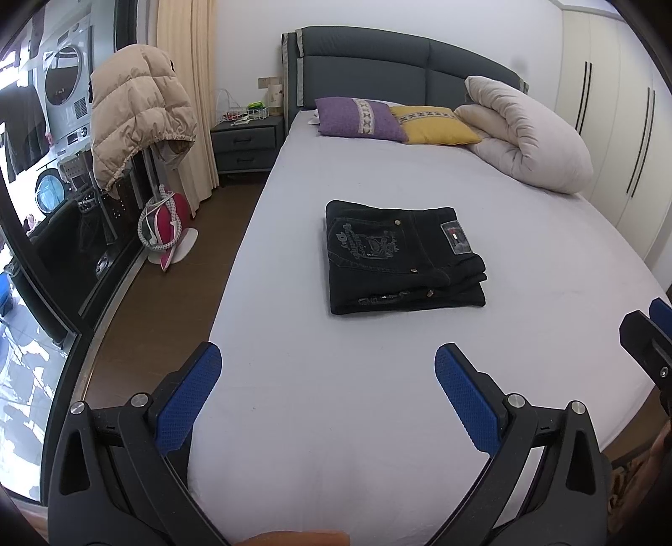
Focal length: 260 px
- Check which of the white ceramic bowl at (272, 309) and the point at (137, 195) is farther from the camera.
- Can't see any white ceramic bowl
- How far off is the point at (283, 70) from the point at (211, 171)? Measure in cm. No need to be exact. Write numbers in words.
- Ninety-five centimetres
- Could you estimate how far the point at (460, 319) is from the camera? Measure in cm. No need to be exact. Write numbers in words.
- Twenty-eight centimetres
